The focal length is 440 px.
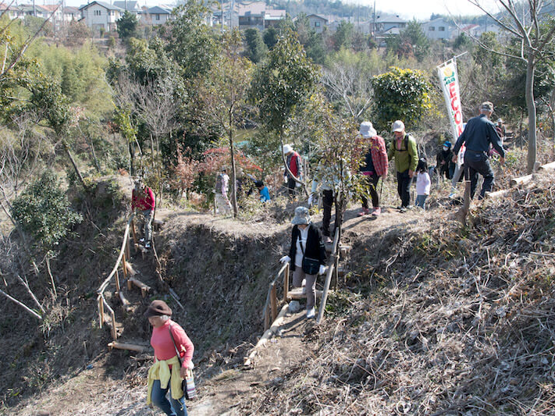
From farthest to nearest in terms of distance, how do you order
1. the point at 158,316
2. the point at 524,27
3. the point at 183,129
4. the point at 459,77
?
1. the point at 459,77
2. the point at 183,129
3. the point at 524,27
4. the point at 158,316

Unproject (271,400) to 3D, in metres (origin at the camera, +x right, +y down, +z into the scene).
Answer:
(-0.07, 2.09, 4.81)

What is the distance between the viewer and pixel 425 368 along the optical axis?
14.2 ft

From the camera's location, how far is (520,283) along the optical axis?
4601 millimetres

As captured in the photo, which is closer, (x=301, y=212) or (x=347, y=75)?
(x=301, y=212)

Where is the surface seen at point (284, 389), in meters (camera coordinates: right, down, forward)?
(0.08, 2.02, 4.92)

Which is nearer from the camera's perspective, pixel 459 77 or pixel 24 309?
pixel 24 309

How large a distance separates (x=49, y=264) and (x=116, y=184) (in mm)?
3036

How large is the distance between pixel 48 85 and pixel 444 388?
1324 centimetres

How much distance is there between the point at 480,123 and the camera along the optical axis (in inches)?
253

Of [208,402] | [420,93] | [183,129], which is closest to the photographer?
[208,402]

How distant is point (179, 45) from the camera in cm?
1843

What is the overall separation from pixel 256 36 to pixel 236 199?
33781mm

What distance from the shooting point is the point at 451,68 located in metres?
7.73

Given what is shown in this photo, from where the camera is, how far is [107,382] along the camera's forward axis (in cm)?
840

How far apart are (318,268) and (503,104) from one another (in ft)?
52.6

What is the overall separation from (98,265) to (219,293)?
517 centimetres

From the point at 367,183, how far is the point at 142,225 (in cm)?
717

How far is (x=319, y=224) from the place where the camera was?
7.70 m

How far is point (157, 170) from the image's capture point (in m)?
10.4

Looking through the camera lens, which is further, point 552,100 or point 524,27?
point 552,100

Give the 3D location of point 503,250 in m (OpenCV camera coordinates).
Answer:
(2.73, 0.51, 5.30)

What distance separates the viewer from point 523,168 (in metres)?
8.35
